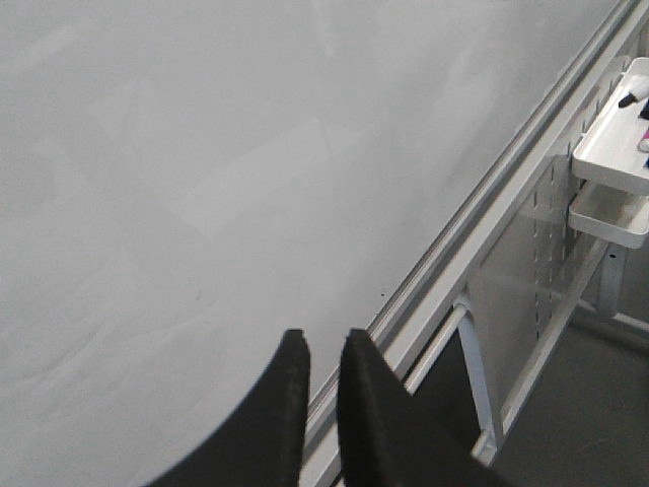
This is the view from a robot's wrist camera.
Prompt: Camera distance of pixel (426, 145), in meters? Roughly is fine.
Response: 0.29 meters

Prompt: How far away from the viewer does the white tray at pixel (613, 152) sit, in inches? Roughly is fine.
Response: 21 inches

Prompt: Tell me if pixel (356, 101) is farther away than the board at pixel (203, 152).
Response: yes

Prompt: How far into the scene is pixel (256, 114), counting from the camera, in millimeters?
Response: 195 millimeters

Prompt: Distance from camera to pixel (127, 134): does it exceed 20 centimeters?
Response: no

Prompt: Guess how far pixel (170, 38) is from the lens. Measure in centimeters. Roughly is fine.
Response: 16 centimeters

